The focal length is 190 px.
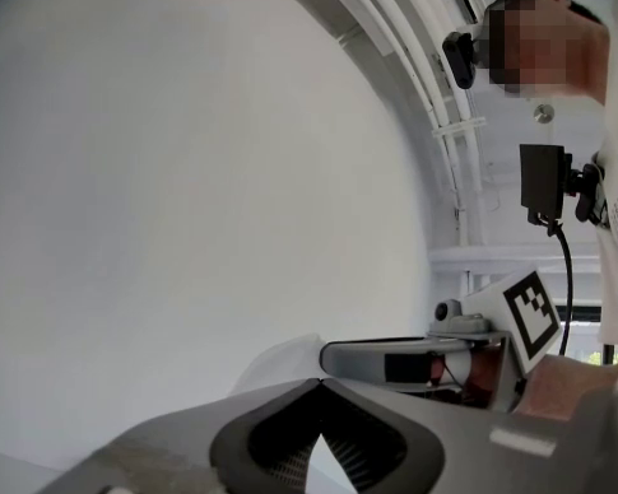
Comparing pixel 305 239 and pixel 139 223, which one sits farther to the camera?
pixel 305 239

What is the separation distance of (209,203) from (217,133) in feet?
0.652

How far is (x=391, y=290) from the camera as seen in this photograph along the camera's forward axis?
1.050 metres

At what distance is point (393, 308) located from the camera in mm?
1055

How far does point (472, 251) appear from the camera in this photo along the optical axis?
145.5 centimetres

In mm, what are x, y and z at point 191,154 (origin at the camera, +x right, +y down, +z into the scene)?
(-275, -228, 407)

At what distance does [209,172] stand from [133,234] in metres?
0.225

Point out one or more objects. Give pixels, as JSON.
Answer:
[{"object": "white tissue", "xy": [274, 362]}]

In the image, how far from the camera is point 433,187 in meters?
2.016

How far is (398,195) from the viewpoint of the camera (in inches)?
47.28

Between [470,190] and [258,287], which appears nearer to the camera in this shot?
[258,287]

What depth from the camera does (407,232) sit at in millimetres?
1263

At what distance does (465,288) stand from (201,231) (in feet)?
7.157

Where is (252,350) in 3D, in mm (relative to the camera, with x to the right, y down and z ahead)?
(-151, 271, 450)

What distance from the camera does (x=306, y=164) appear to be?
2.153 feet

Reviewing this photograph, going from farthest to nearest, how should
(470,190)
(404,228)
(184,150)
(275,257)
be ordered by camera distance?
(470,190) → (404,228) → (275,257) → (184,150)

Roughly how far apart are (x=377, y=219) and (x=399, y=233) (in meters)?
0.293

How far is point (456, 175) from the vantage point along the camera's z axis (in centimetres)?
156.5
